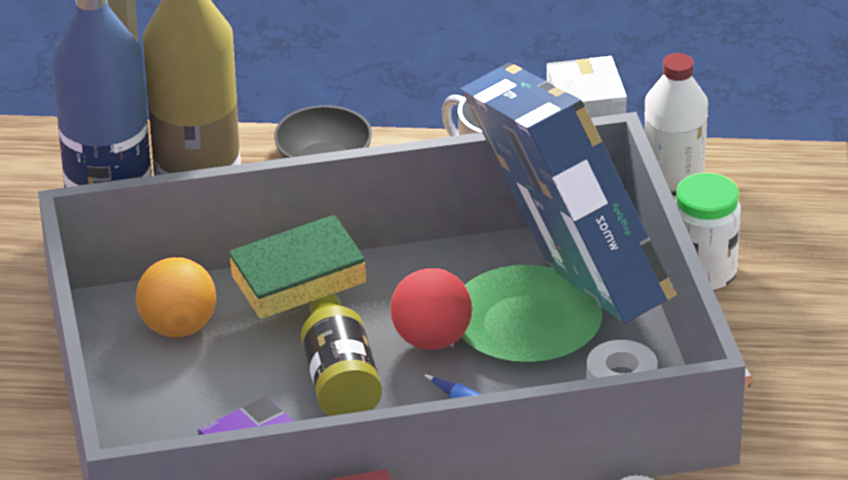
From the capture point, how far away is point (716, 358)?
3015 mm

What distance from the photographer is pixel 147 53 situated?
317.8 centimetres

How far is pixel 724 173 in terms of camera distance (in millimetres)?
3389

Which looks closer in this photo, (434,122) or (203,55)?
(203,55)

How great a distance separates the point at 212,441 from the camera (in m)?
2.893

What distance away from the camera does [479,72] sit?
15.183ft

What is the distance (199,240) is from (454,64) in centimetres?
144.8

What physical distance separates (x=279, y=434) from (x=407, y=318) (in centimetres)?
25.8

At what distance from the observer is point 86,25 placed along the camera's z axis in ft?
10.248

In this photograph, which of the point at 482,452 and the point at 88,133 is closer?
the point at 482,452

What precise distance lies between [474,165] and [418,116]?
129.8 cm

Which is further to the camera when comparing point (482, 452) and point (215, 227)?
point (215, 227)

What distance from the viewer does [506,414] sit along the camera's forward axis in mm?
2940

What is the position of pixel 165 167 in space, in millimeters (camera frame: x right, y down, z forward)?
(-257, -72, 3249)

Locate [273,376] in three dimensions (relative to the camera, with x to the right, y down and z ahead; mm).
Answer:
(-145, 131, 3140)

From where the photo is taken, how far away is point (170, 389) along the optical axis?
3127mm

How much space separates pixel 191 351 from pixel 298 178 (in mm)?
203
